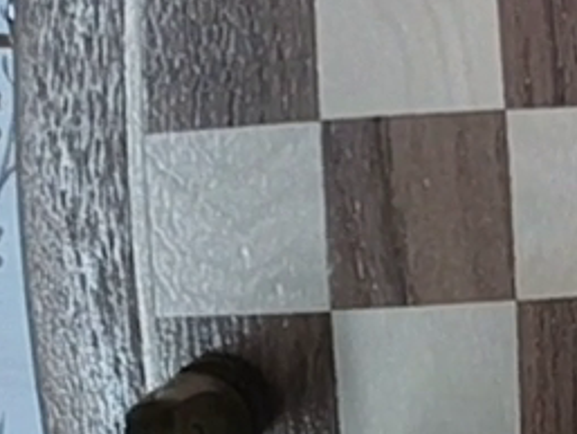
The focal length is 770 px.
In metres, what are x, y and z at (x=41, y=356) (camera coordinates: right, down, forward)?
(-0.045, 0.024, 0.132)

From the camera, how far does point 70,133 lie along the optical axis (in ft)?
0.425

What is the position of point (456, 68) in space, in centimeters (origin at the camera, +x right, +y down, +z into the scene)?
(2.6, -2.4, 11.8)

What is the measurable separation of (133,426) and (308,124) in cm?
5.5

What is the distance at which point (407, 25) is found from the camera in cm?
11.9

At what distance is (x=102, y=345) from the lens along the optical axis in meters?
0.130

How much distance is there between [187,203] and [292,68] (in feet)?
0.091

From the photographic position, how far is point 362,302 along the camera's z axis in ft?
0.399

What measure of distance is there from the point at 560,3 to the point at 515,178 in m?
0.030

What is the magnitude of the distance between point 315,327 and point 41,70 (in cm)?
6.5

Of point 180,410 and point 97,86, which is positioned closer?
point 180,410

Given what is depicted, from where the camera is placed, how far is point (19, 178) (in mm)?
132

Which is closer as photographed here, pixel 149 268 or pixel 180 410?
pixel 180 410

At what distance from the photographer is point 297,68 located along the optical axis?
0.401ft

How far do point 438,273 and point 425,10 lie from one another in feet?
0.138

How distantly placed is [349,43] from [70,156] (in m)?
0.051

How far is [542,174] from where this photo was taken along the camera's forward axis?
0.116 meters

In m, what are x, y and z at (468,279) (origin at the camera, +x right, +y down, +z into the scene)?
(0.028, 0.010, 0.119)

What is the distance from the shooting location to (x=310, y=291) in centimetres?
12.3

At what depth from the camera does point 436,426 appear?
120 millimetres

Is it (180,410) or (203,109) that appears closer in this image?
(180,410)
